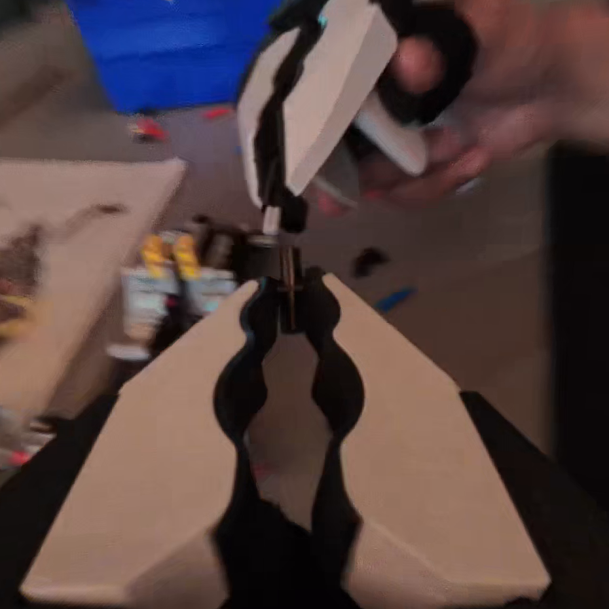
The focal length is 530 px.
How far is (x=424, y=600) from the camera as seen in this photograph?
0.203ft

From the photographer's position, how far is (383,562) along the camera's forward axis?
0.066m

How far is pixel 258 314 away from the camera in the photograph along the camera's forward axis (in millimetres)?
123

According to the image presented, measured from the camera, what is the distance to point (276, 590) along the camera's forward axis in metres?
0.192

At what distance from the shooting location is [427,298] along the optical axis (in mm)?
307

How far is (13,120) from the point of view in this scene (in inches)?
20.43

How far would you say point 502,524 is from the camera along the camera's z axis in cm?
7.1

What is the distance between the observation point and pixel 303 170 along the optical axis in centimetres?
15.4

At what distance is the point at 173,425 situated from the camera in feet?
0.285
